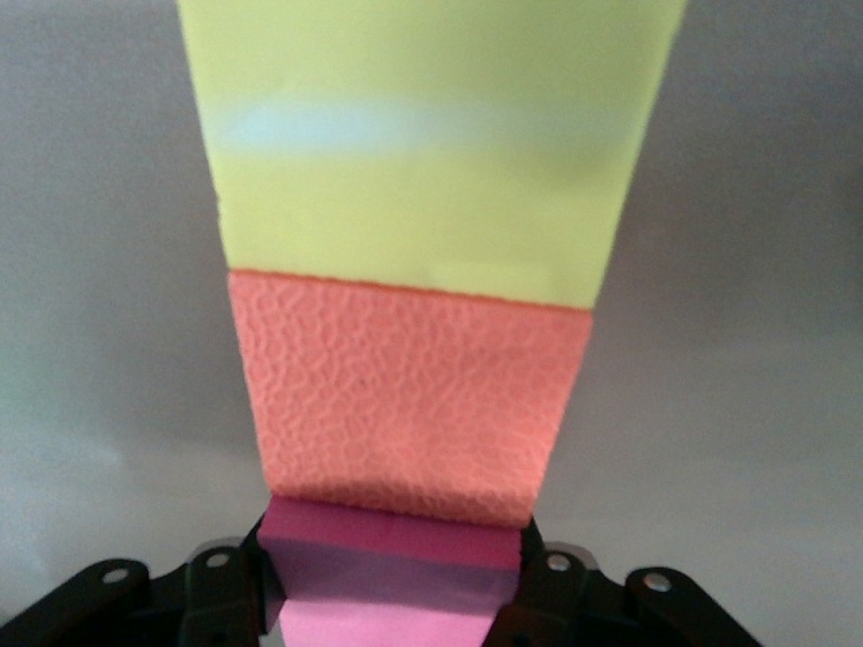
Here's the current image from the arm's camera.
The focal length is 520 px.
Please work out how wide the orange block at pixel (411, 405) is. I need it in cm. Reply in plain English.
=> The orange block at pixel (411, 405) is roughly 6.4 centimeters across.
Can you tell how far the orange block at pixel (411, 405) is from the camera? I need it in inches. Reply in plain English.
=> The distance from the camera to the orange block at pixel (411, 405) is 4.0 inches.
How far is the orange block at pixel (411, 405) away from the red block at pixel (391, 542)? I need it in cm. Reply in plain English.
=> distance from the orange block at pixel (411, 405) to the red block at pixel (391, 542) is roughly 3.3 centimeters
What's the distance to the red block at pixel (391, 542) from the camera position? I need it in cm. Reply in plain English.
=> Looking through the camera, the red block at pixel (391, 542) is about 11.3 centimeters away.
